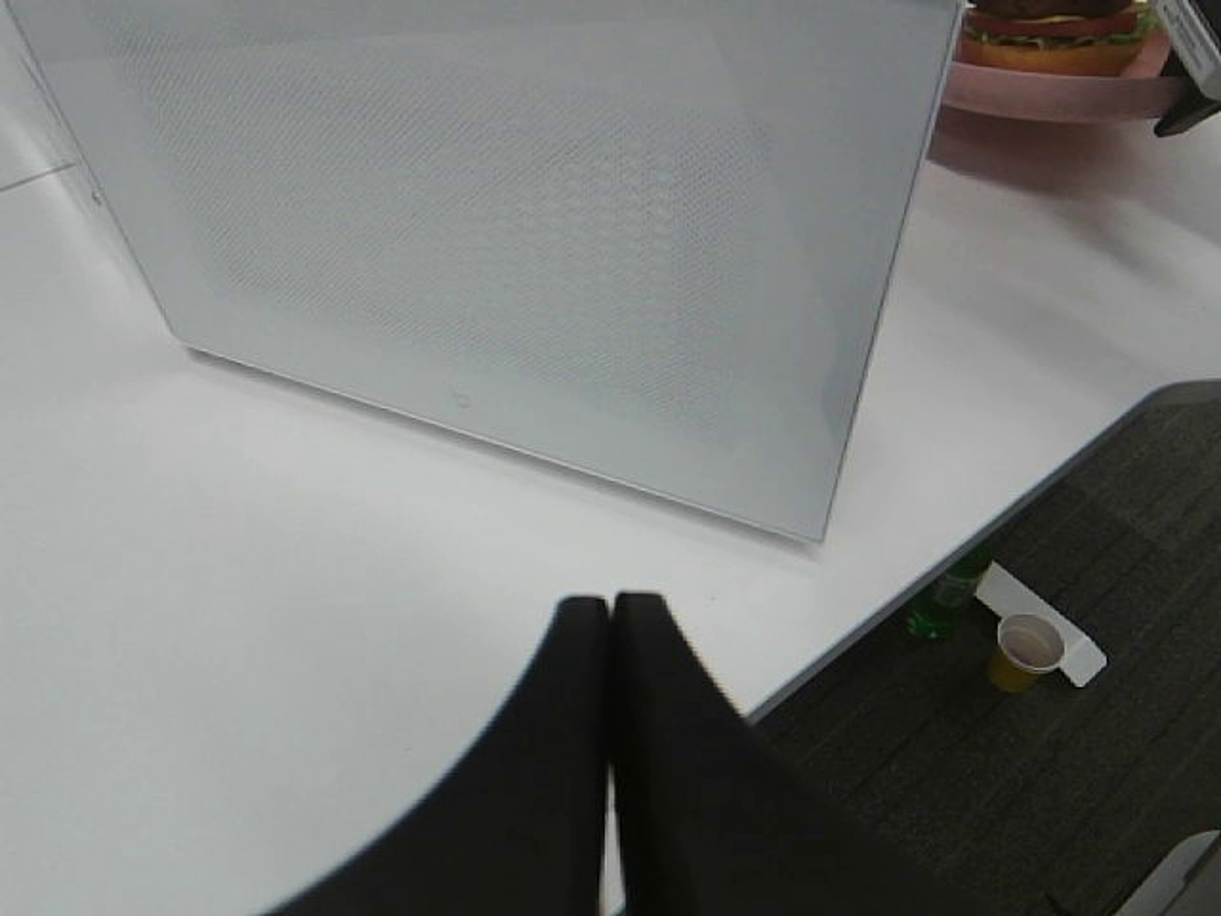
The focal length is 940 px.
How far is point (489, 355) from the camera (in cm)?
39.5
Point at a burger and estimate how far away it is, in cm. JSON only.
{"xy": [1040, 37], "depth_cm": 56.8}
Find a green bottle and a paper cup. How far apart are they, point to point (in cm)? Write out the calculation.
Green bottle: pixel (935, 611), depth ≈ 118.5 cm
Paper cup: pixel (1027, 653), depth ≈ 115.4 cm
Difference across the image ≈ 10.8 cm
Depth difference = 118.5 - 115.4 = 3.1 cm
Straight-line distance = sqrt(difference across the image^2 + depth difference^2) = sqrt(10.8^2 + 3.1^2) = 11.2 cm
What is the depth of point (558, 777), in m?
0.077
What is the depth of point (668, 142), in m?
0.279
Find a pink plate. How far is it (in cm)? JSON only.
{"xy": [985, 90], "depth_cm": 57.0}
